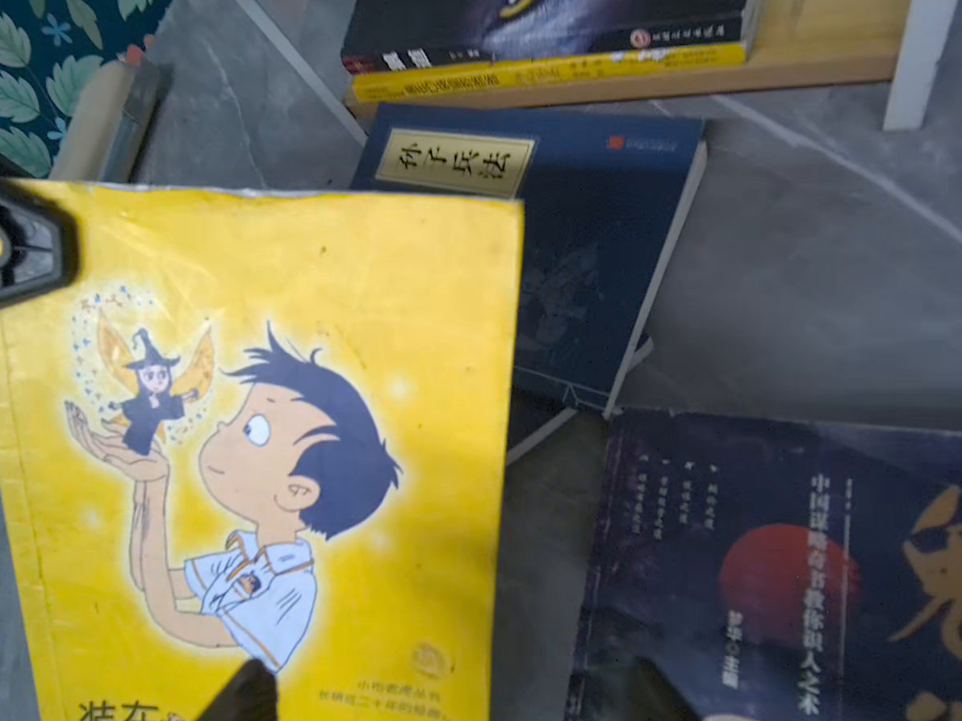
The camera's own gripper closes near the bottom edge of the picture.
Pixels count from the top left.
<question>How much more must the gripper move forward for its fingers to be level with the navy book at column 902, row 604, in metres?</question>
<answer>0.051 m</answer>
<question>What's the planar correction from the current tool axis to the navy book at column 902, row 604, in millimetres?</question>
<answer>137 mm right, then 42 mm down</answer>
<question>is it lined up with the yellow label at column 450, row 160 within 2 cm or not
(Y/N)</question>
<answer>N</answer>
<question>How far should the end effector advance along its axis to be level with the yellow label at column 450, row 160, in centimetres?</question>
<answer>25.1 cm</answer>
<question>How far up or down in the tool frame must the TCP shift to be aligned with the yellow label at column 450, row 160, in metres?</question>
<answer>0.051 m up</answer>
